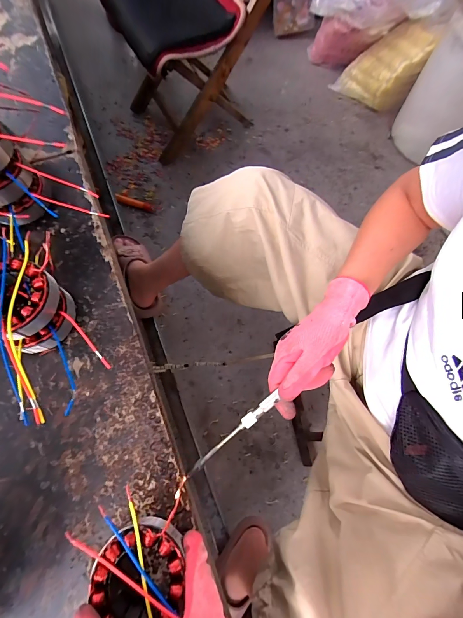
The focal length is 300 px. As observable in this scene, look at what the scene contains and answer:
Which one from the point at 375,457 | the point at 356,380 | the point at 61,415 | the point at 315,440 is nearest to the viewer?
the point at 61,415

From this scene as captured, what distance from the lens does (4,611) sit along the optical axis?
0.283 m

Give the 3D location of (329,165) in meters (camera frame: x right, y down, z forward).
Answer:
(0.381, -0.560, 1.157)

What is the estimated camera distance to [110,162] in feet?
3.680

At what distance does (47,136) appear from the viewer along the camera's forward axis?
495 millimetres

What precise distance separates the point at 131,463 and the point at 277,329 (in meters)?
0.687

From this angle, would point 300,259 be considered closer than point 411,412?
No

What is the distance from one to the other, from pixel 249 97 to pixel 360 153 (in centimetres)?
50.0

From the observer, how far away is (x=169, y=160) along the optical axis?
3.661 ft

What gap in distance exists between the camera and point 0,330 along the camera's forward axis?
0.991 feet

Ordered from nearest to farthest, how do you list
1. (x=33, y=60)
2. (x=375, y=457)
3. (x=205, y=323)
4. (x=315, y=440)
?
(x=375, y=457), (x=33, y=60), (x=315, y=440), (x=205, y=323)

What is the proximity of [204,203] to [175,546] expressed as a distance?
0.524 m

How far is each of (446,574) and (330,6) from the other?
157.3 centimetres

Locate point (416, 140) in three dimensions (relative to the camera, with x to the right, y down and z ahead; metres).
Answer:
(0.700, -0.635, 1.122)

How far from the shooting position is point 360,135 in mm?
1202

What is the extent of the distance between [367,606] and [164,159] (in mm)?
1243

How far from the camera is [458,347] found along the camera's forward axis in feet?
0.876

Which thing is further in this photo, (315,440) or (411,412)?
(315,440)

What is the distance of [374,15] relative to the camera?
1048mm

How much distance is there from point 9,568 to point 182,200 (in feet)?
3.353

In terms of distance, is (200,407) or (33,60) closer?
(33,60)

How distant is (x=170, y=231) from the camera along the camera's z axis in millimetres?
1041

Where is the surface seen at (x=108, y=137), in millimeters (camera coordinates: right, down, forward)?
(-486, -673, 1169)
